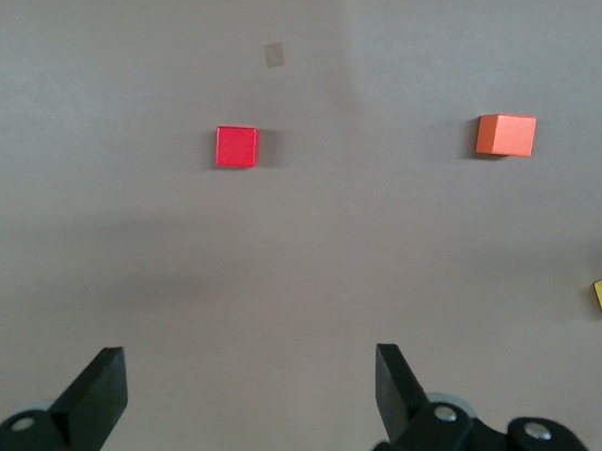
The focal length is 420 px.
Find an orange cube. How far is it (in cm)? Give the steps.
Pixel: (505, 135)
Opposite edges: (504, 155), (507, 113)
Apparent span = √((507 − 504)² + (155 − 113)²) = 42 px
Actual span ≈ 5.1 cm
Depth = focal length × actual span ÷ apparent span = 420 × 5.1 ÷ 42 = 51.0 cm
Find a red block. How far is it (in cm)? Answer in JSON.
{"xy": [236, 146], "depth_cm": 53.2}
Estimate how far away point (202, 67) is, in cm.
55.7
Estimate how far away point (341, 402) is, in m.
0.62
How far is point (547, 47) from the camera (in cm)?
54.5
